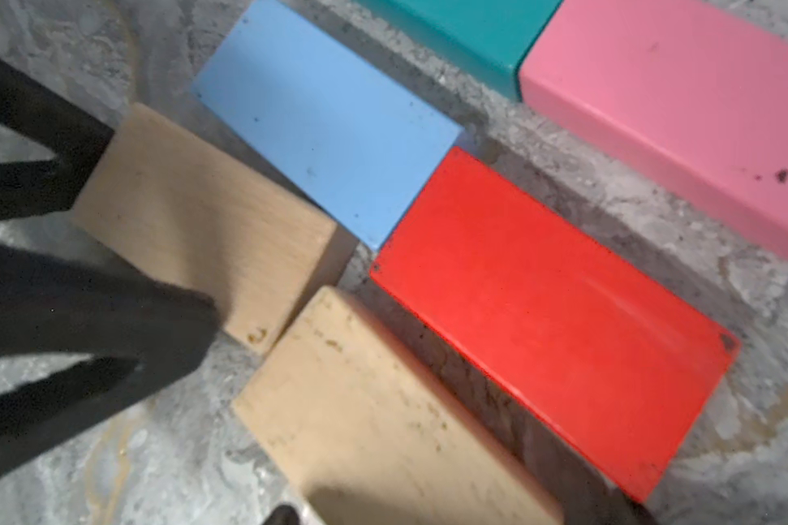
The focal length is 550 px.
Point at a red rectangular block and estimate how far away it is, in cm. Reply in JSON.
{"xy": [568, 326], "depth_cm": 9.1}
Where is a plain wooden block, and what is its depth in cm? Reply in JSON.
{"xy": [438, 512], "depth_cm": 8.8}
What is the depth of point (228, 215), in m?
0.109
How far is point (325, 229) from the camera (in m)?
0.105
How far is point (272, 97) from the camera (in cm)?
11.2
